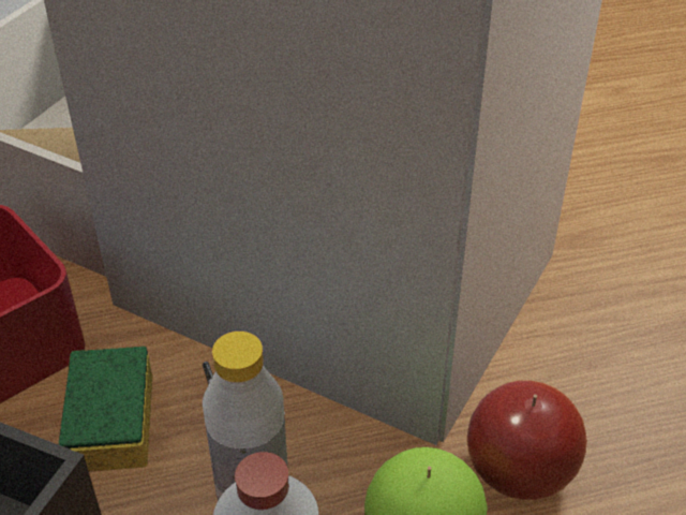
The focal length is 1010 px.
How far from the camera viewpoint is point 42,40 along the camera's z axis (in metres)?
1.01

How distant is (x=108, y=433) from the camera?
2.375 ft

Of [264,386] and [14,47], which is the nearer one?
[264,386]

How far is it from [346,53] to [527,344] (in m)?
0.36

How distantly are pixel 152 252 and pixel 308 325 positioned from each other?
0.456 feet

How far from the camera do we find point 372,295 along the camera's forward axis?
688 mm

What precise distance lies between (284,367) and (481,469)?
182mm

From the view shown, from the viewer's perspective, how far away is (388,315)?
2.272 ft

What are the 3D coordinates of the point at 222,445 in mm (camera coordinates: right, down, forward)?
(-76, 119, 645)

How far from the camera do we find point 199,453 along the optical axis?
0.76 metres

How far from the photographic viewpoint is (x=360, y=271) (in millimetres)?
678

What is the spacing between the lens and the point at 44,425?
2.541 feet

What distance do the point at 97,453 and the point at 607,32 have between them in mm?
782

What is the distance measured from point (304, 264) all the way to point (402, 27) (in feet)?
0.71

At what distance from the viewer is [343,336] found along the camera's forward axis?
0.73 m

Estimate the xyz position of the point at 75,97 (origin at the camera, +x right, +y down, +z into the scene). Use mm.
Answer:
(-187, -112, 715)

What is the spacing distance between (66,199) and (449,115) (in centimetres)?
39.5

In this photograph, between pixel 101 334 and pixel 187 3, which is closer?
pixel 187 3

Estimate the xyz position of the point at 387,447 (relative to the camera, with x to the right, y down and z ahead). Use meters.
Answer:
(0.033, 0.143, 0.758)

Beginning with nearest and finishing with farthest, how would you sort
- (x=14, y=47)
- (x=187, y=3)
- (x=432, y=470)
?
1. (x=187, y=3)
2. (x=432, y=470)
3. (x=14, y=47)

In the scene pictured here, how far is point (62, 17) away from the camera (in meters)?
0.67

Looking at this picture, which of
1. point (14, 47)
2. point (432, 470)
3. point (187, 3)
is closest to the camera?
point (187, 3)
